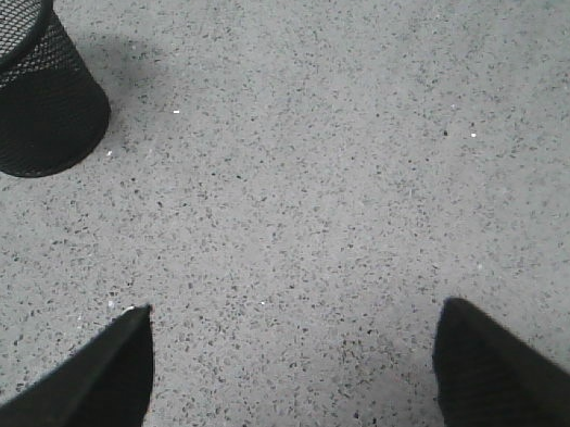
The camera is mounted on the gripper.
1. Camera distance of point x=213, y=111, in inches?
Roughly 13.7 inches.
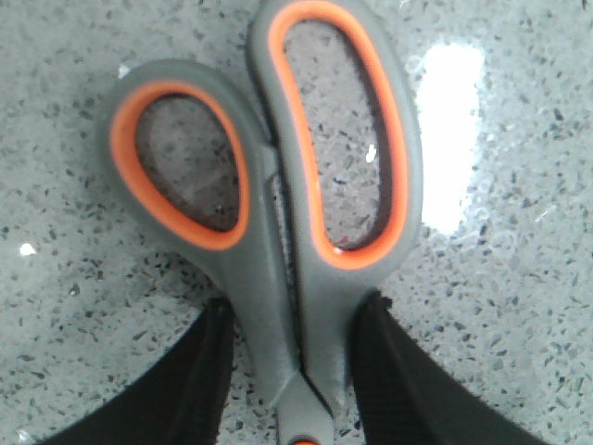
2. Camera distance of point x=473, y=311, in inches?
Roughly 4.9 inches.
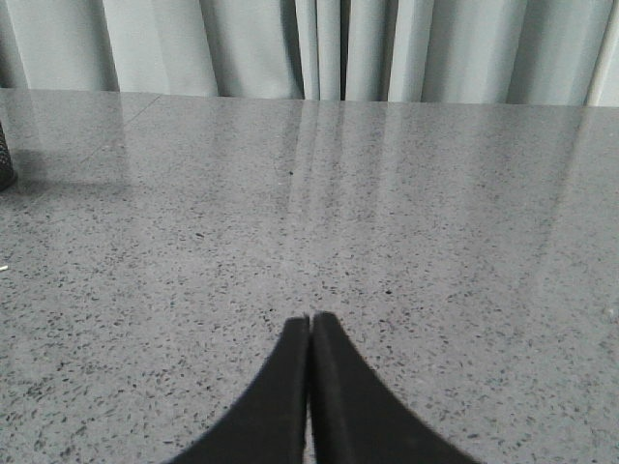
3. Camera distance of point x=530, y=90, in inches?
Roughly 26.3 inches.
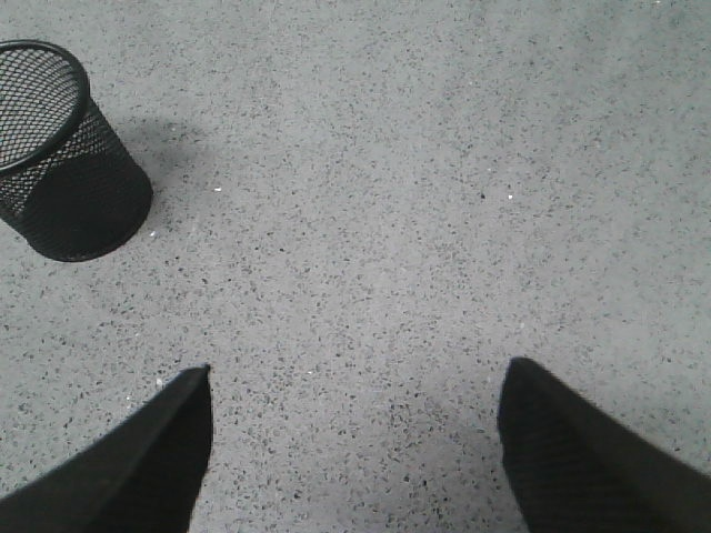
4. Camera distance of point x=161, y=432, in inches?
Roughly 3.4 inches.
